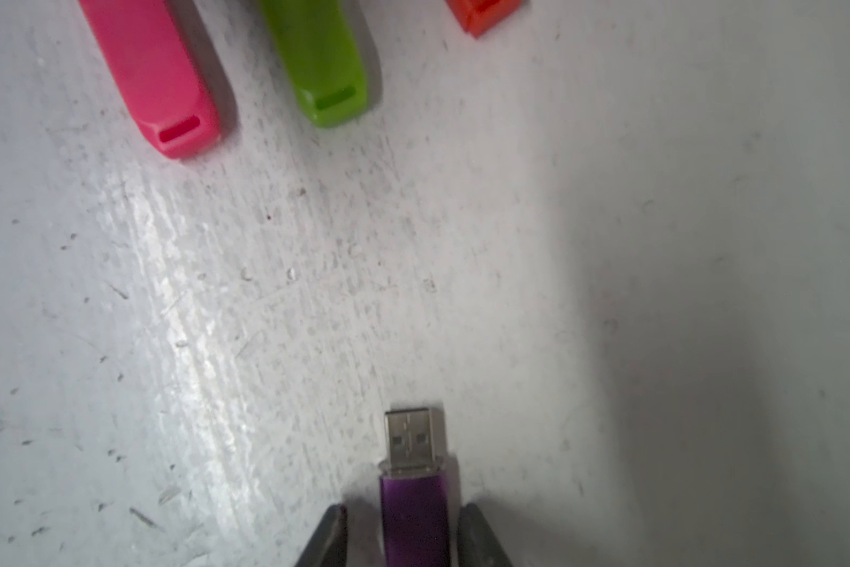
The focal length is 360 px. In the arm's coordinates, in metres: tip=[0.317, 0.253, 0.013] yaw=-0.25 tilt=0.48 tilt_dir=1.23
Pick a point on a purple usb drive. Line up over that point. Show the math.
Purple usb drive: at (415, 546)
Where the gripper would land: (405, 524)
Gap right in the image ≈ 0.002 m
Gap up in the image ≈ -0.004 m
Image right, in the arm's axes = (cos(yaw), sin(yaw)) = (cos(-0.25), sin(-0.25)) = (0.969, -0.247)
Image up, in the arm's axes = (-sin(yaw), cos(yaw)) = (0.247, 0.969)
Move = gap right × image right + gap up × image up = 0.002 × (0.969, -0.247) + (-0.004) × (0.247, 0.969) = (0.001, -0.004) m
New position = tip + move = (0.317, 0.253) + (0.001, -0.004) = (0.318, 0.249) m
Distance to move = √(0.001² + (-0.004)²) = 0.004 m
Lined up already (within 0.02 m)? 0.004 < 0.02, so yes
